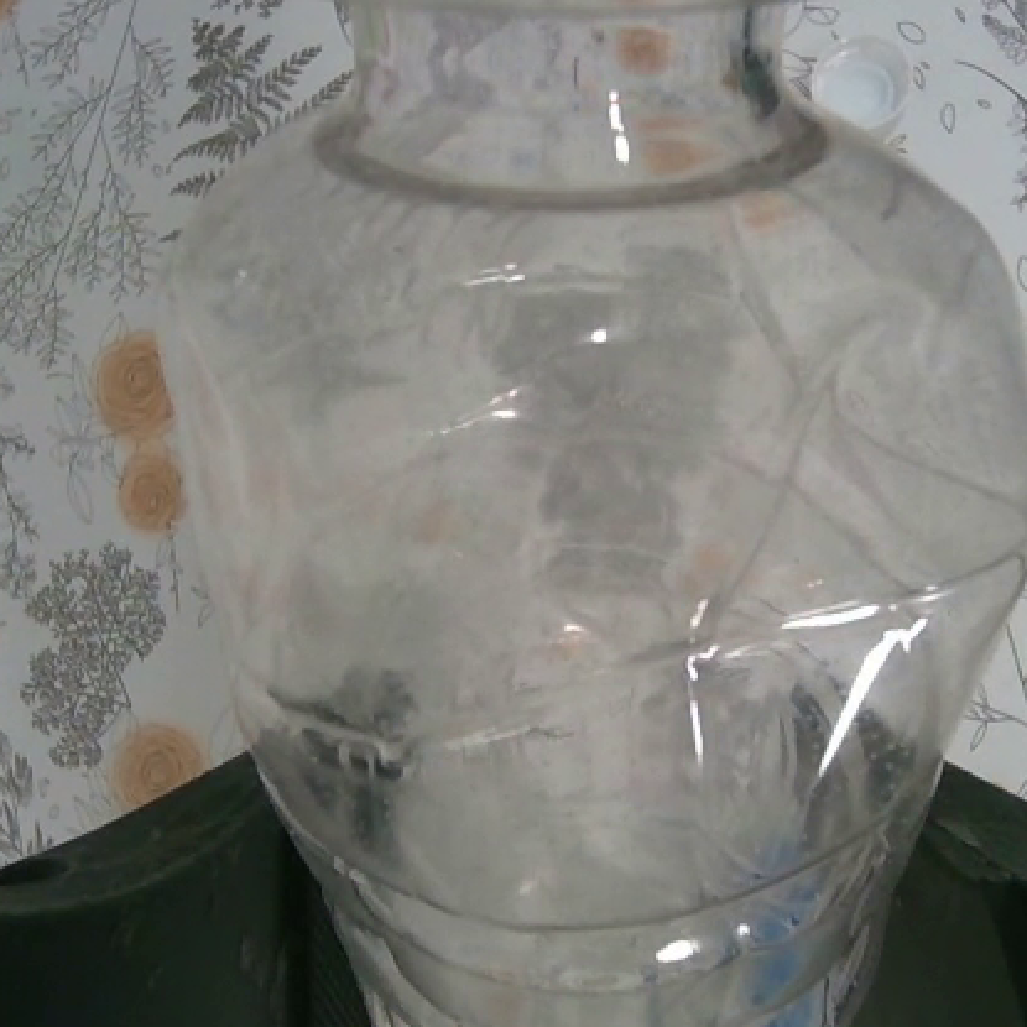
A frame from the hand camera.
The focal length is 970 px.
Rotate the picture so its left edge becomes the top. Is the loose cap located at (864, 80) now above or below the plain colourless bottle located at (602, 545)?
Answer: Below
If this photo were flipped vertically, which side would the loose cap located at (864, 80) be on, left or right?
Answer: Right
